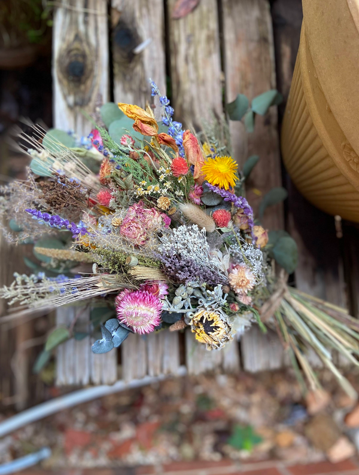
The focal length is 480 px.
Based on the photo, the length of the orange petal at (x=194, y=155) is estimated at 5.8 centimeters.
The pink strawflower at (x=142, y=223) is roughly 5.0 centimeters across.
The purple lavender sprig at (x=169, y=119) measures 1.8 centimeters across.
